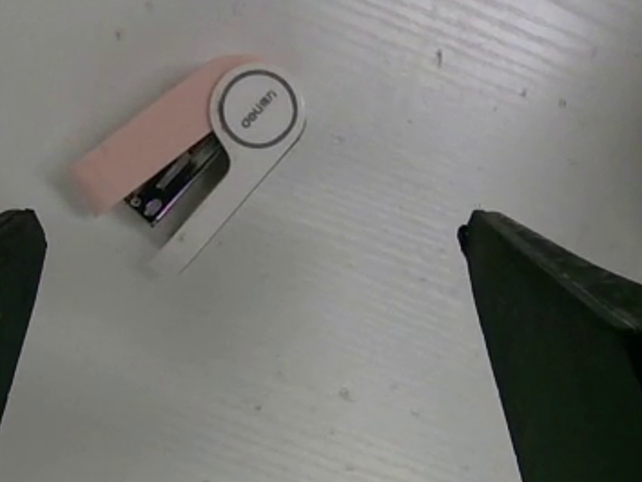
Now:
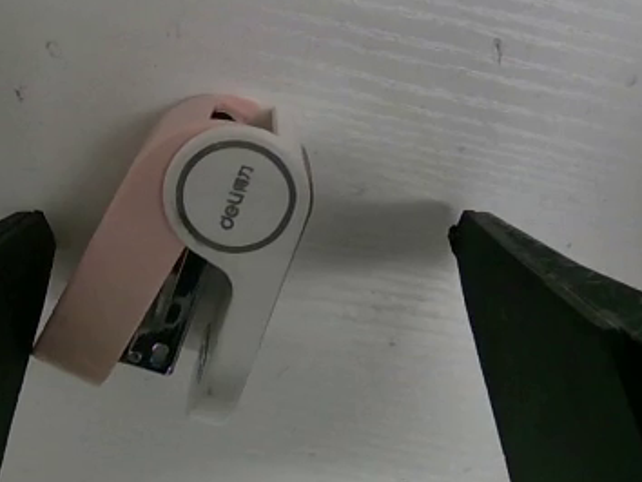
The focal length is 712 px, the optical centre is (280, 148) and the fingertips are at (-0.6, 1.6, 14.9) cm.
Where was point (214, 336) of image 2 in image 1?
[196, 208]
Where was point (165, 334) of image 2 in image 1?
[163, 193]
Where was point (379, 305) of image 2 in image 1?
[326, 211]
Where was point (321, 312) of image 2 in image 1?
[282, 207]
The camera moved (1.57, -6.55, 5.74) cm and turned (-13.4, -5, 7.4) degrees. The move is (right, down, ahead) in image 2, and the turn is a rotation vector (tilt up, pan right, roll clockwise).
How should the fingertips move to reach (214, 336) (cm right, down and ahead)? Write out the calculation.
In image 1: (196, 208)
Lens distortion: small
Without the rotation = (196, 208) rotated by (13.4, 5, -7.4) degrees = (256, 47)
Disparity in y = 47 - 336 = -289 px
Pixels from centre = 47 - 148 = -101 px
Depth = (focal length * move down - pixels from centre * move ahead) / disparity = (712 * (-6.55) - (-101) * 5.74) / (-289) = (-4663.6 - (-579.74)) / (-289) = -4083.86 / (-289) = 14.1 cm
Right of the camera = (x - centre x) * depth / focal length = (214 - 280) * 14.1 / 712 = -1.3 cm
Down from the camera = (y - centre y) * depth / focal length = (336 - 148) * 14.1 / 712 = 3.7 cm
From the fingertips = (right, down, depth) - fingertips = (-1.3, 3.7, 14.1) - (-0.6, 1.6, 14.9) = (-0.7, 2.1, -0.8) cm
Is that point where the fingertips would close? yes
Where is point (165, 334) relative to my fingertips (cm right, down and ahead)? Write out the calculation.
In image 1: (163, 193)
Lens distortion: small
Without the rotation = (163, 193) rotated by (13.4, 5, -7.4) degrees = (221, 37)
Disparity in y = 37 - 334 = -297 px
Pixels from centre = 37 - 148 = -111 px
Depth = (focal length * move down - pixels from centre * move ahead) / disparity = (712 * (-6.55) - (-111) * 5.74) / (-297) = (-4663.6 - (-637.14)) / (-297) = -4026.46 / (-297) = 13.6 cm
Right of the camera = (x - centre x) * depth / focal length = (165 - 280) * 13.6 / 712 = -2.2 cm
Down from the camera = (y - centre y) * depth / focal length = (334 - 148) * 13.6 / 712 = 3.6 cm
From the fingertips = (right, down, depth) - fingertips = (-2.2, 3.6, 13.6) - (-0.6, 1.6, 14.9) = (-1.6, 2.0, -1.3) cm
Is that point where the fingertips would close? yes
